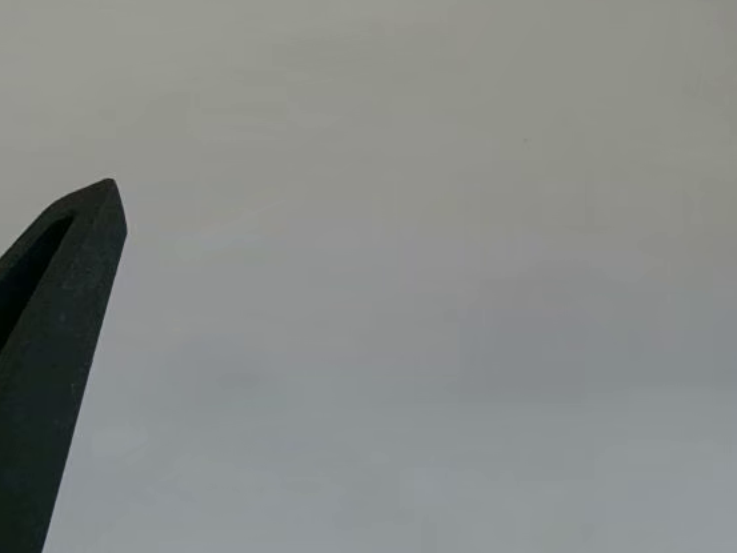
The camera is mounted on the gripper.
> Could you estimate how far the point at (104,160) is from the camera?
Approximately 46.3 centimetres.
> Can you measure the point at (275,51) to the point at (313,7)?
7.3 centimetres or so.
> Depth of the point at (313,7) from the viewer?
Looks like 60.8 centimetres.
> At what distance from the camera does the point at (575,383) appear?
That's 34.7 centimetres.
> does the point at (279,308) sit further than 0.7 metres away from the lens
Nope
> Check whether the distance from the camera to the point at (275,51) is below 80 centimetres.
Yep
